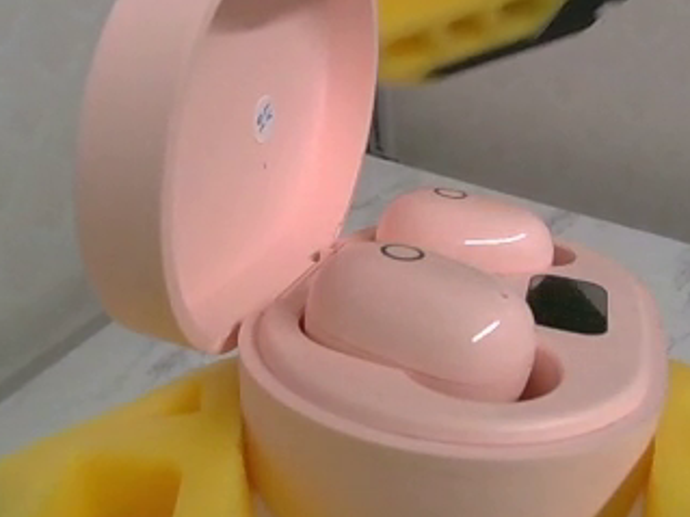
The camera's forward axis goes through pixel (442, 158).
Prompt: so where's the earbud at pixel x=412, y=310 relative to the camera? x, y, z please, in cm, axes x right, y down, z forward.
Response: (-0.3, 1.2, 6.7)

